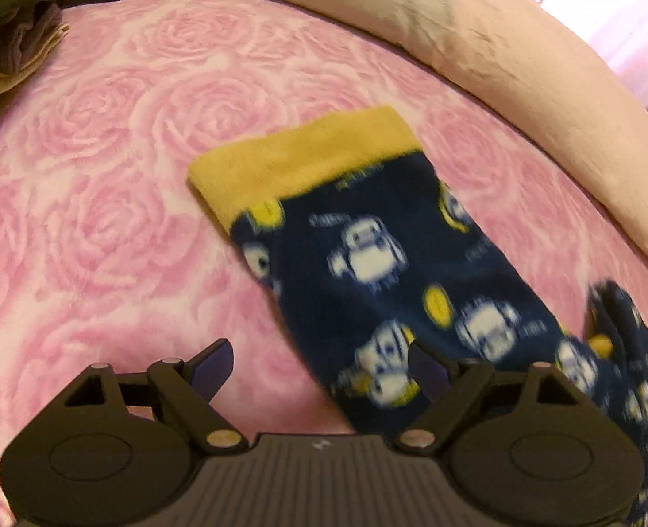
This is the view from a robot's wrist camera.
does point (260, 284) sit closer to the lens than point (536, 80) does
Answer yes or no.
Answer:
Yes.
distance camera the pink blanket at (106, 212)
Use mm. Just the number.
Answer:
185
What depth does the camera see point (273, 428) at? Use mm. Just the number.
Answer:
172
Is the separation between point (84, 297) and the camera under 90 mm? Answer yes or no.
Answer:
No.
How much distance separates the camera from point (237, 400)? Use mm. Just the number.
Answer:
172
